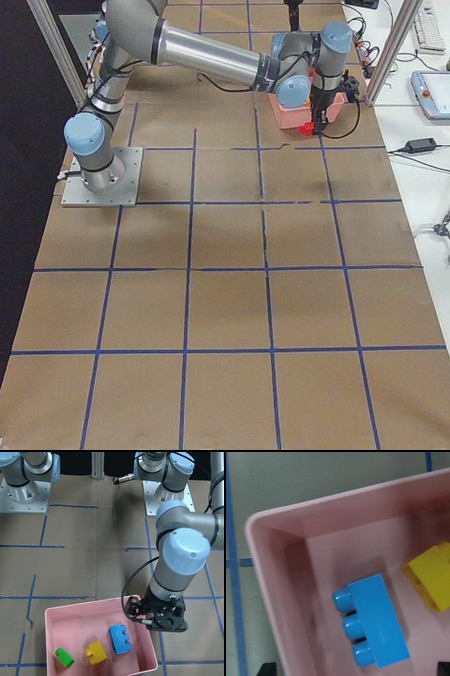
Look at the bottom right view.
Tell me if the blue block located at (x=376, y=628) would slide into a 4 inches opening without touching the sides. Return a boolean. True
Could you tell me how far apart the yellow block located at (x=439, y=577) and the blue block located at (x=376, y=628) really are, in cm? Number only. 8.6
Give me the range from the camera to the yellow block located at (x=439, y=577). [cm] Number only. 28.0
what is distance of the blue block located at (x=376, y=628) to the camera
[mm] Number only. 278
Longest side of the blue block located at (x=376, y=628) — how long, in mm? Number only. 95
